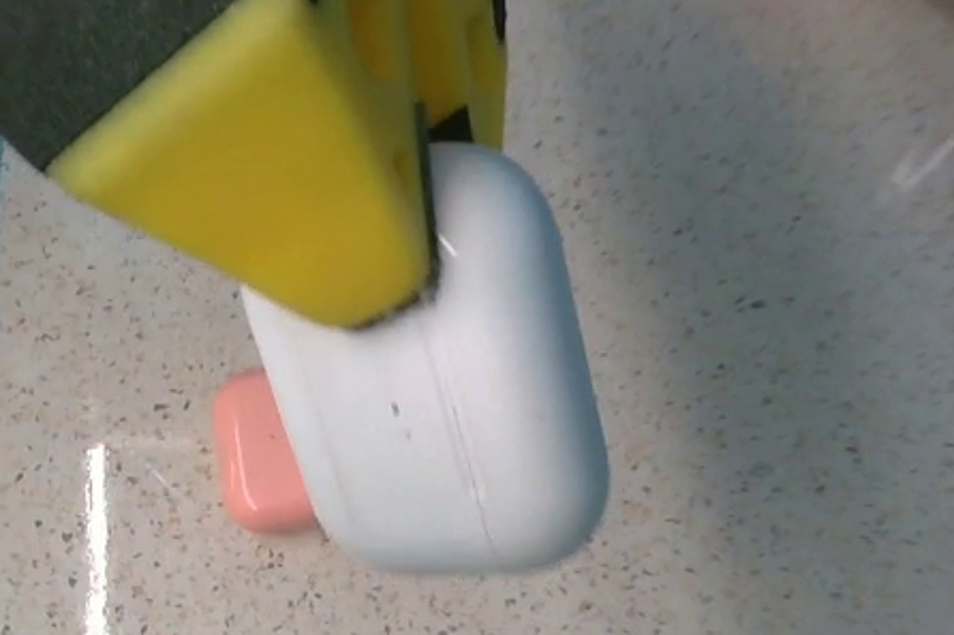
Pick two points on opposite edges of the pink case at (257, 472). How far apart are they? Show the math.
Real span: about 5.7 cm
Endpoints: (227, 382), (277, 532)
Span in pixels = sqrt((277 - 227)^2 + (532 - 382)^2) = 158 px
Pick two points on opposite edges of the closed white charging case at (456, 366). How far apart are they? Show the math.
Real span: about 4.1 cm
Endpoints: (282, 425), (579, 326)
Span in pixels = sqrt((579 - 282)^2 + (425 - 326)^2) = 313 px
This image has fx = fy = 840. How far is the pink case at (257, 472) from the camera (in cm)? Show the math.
Distance from the camera = focal length * real span / span in pixels = 840 * 5.7 / 158 = 30.3 cm
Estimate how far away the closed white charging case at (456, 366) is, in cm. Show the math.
Distance from the camera = focal length * real span / span in pixels = 840 * 4.1 / 313 = 11.0 cm
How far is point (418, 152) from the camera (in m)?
0.094
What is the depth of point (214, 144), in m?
0.081
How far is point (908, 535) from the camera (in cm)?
27.9
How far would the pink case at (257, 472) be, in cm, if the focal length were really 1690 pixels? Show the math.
Distance from the camera = focal length * real span / span in pixels = 1690 * 5.7 / 158 = 61.0 cm
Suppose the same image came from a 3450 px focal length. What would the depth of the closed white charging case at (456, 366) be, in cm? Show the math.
Distance from the camera = focal length * real span / span in pixels = 3450 * 4.1 / 313 = 45.2 cm
